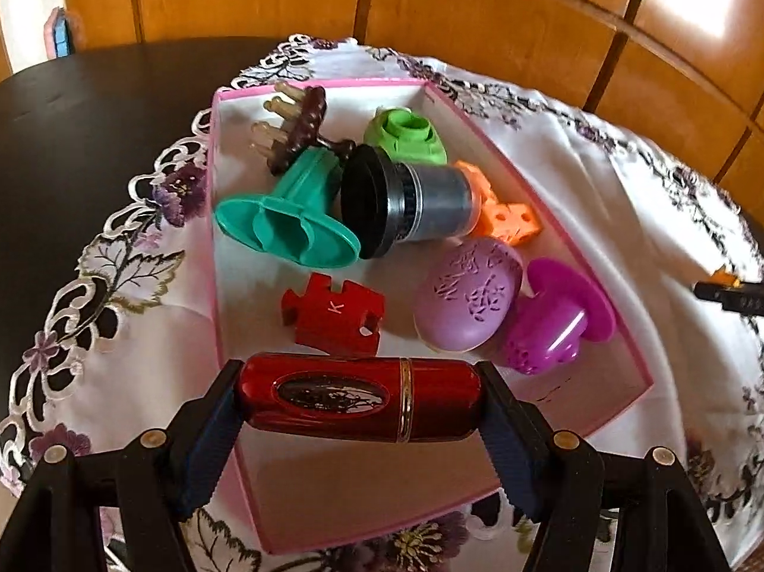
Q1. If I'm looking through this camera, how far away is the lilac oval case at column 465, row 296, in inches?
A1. The lilac oval case at column 465, row 296 sits about 6.1 inches away.

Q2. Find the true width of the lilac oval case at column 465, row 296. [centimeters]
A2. Approximately 4.2 centimeters.

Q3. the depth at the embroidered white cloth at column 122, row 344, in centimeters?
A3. 15.4 centimeters.

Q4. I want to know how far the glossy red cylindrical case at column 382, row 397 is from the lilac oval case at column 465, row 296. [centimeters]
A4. approx 7.5 centimeters

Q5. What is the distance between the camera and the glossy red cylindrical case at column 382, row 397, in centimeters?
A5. Approximately 9.7 centimeters.

